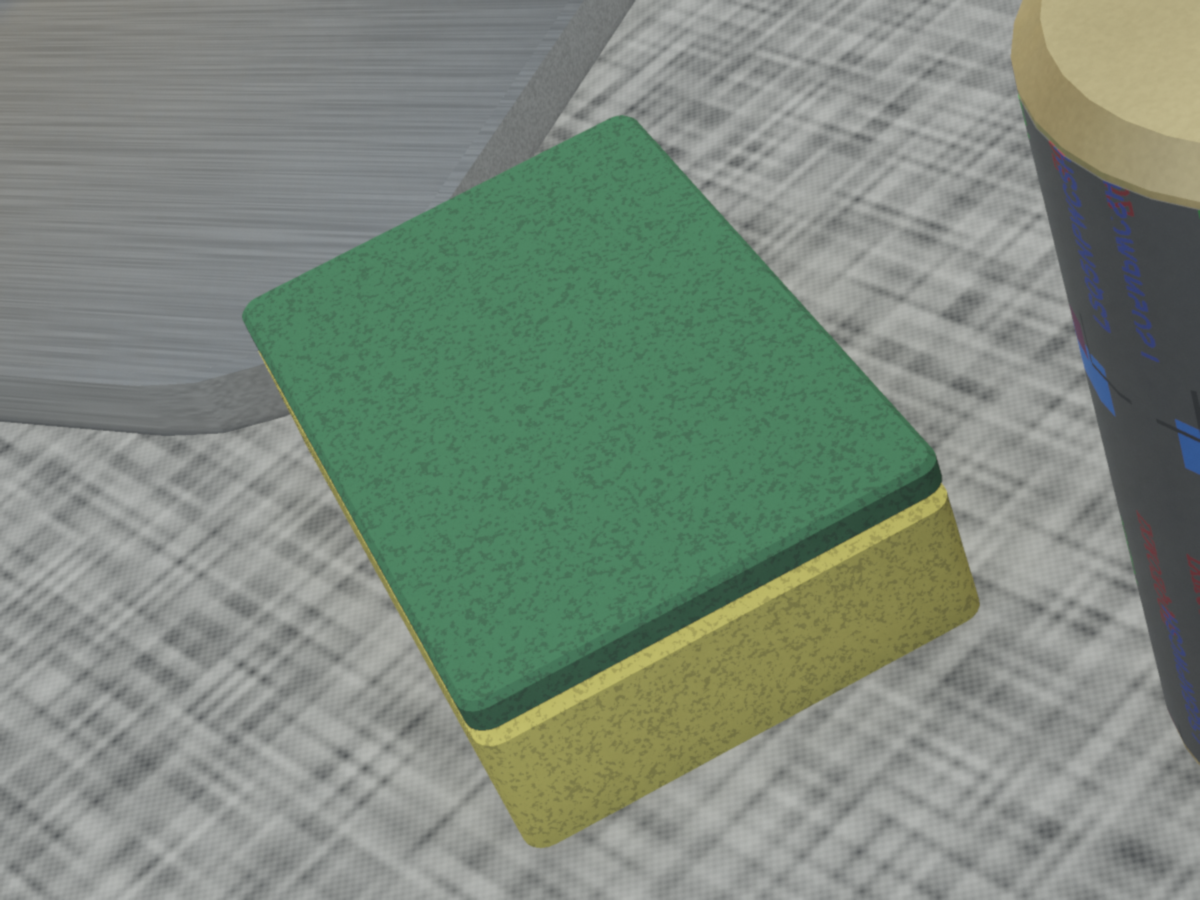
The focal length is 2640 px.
closer to camera: the sponge seen at (610, 474) or the point at (306, 111)?

The sponge seen at (610, 474) is in front.

please estimate depth for the point at (514, 678)

349 millimetres.

Depth reading at the point at (165, 119)?

Roughly 543 millimetres from the viewpoint.

Can you tell how far the point at (342, 676) is from the camera?

Roughly 408 millimetres.

If you measured from the camera, would the point at (675, 753) or the point at (1031, 214) be closer?

The point at (675, 753) is closest.

